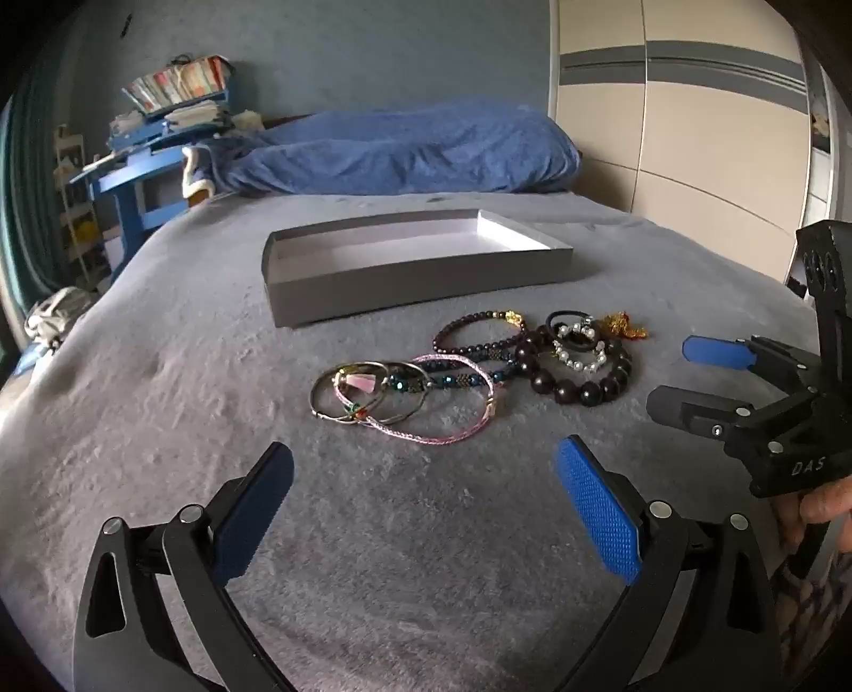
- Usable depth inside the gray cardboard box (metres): 0.035
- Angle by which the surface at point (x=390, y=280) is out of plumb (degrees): 3
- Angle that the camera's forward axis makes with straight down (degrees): 56
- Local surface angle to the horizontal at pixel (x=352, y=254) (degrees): 3
